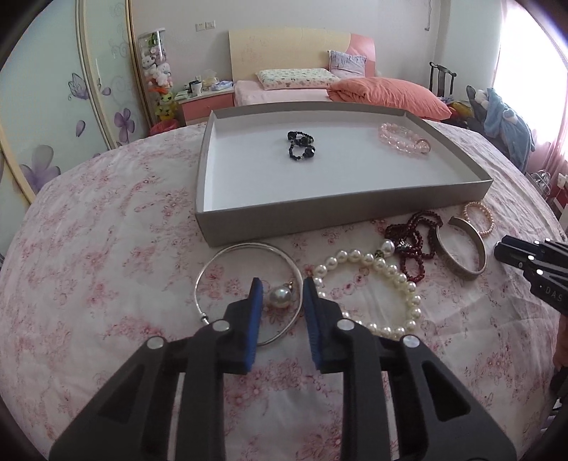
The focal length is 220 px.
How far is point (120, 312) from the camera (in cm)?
11.5
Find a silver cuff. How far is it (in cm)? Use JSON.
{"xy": [454, 266], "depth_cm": 13.5}
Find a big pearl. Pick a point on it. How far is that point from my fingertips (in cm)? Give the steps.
Where the fingertips would meet: pixel (282, 288), depth ≈ 13.1 cm
Big pearl: pixel (280, 295), depth ≈ 12.3 cm
Ahead = object depth − fingertip depth = 12.3 − 13.1 = -0.8 cm
Right of the fingertips ≈ -0.1 cm
Down from the fingertips ≈ 0.2 cm
Straight-line distance = √(ahead² + right² + down²) = √((-0.8)² + (-0.1)² + 0.2²) = 0.8 cm
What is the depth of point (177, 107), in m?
1.515
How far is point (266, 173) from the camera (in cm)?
20.8
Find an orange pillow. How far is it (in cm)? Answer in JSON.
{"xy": [395, 93], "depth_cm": 91.3}
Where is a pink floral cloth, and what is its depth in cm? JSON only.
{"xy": [105, 258], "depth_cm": 14.3}
